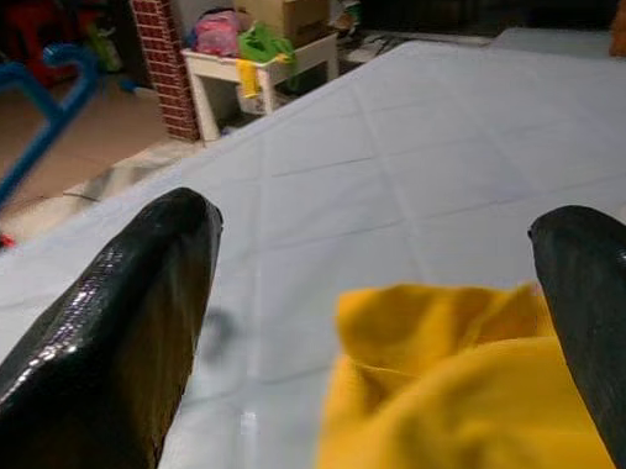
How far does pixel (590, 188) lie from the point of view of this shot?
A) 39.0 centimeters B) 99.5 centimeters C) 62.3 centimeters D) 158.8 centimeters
A)
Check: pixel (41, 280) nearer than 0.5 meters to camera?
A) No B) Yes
B)
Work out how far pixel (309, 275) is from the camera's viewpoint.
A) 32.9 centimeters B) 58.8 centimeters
A)
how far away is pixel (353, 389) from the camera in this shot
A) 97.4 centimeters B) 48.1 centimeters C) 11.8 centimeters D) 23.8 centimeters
D)
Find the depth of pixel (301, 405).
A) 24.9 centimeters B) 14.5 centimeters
A)
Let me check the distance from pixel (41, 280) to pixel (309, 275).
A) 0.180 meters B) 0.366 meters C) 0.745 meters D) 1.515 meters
A)
